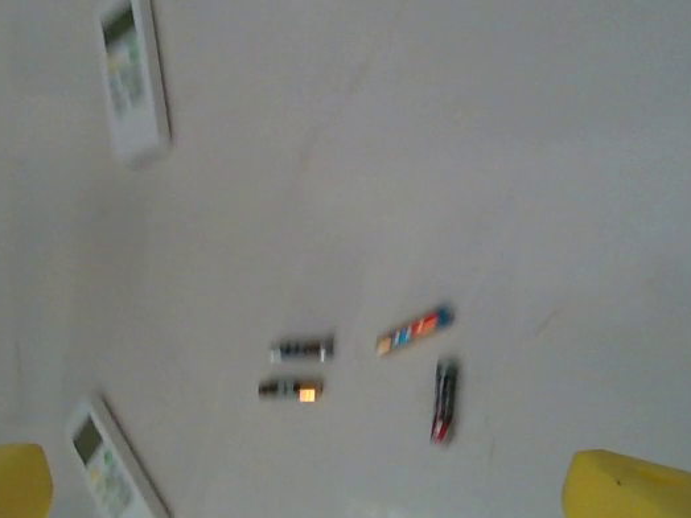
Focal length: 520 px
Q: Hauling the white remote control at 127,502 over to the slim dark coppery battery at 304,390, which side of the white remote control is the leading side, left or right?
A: right
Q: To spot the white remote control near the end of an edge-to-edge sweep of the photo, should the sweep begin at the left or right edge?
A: right
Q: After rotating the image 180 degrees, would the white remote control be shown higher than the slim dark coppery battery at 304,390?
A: yes
